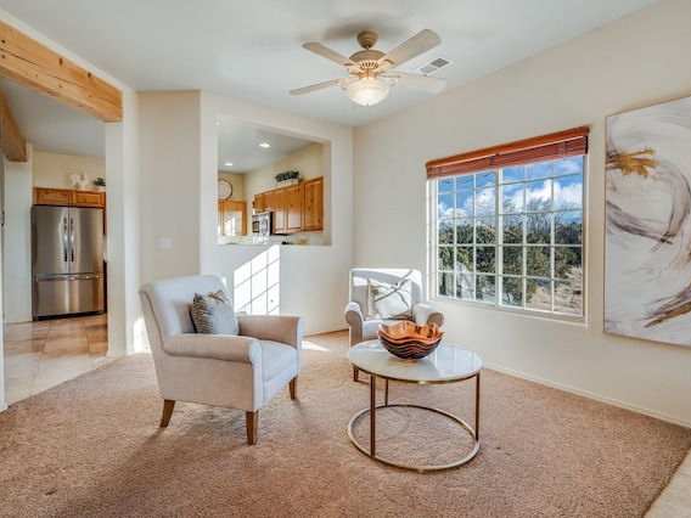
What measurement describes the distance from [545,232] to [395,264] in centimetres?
163

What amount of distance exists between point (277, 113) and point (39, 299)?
15.0ft

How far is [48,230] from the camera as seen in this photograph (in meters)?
5.35

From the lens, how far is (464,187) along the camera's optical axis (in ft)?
12.3

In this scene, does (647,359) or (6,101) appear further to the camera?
(6,101)

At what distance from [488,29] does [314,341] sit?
11.1 feet

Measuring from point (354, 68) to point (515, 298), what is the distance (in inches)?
93.0

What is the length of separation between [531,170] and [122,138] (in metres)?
3.83

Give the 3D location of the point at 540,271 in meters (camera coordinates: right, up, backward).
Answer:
(1.65, -0.11, -3.17)

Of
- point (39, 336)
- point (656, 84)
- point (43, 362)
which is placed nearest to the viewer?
point (656, 84)

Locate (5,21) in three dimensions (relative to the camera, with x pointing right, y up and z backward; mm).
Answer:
(-2343, 1638, -2417)

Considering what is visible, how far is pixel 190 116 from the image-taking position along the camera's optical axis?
12.1 ft

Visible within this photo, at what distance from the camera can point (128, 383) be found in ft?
9.42

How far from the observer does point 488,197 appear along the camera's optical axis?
3.54 metres

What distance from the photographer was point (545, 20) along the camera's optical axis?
2.61 m

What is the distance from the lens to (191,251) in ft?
12.2

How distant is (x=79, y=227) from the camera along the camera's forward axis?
562cm

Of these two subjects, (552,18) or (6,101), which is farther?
(6,101)

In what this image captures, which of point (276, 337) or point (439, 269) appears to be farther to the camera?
point (439, 269)

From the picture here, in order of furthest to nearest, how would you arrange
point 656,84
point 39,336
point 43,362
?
point 39,336, point 43,362, point 656,84

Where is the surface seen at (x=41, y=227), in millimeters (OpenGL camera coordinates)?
(-4573, 468, -5308)

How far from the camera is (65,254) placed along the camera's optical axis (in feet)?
18.0

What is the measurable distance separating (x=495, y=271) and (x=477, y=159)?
41.8 inches
